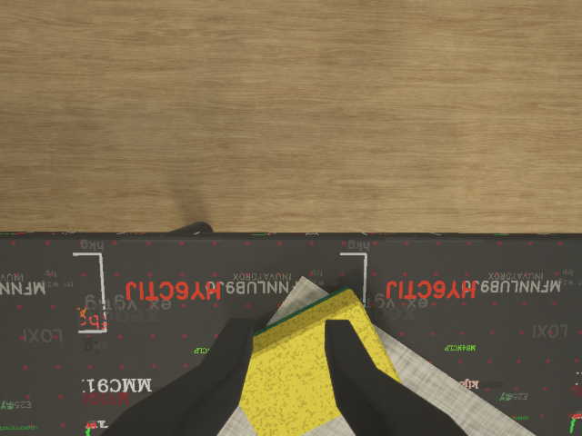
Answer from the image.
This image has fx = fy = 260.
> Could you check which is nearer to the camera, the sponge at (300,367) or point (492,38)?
The sponge at (300,367).
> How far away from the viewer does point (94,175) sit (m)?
0.922m.
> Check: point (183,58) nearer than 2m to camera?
Yes.
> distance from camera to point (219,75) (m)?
0.903m.
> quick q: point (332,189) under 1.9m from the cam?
Yes.
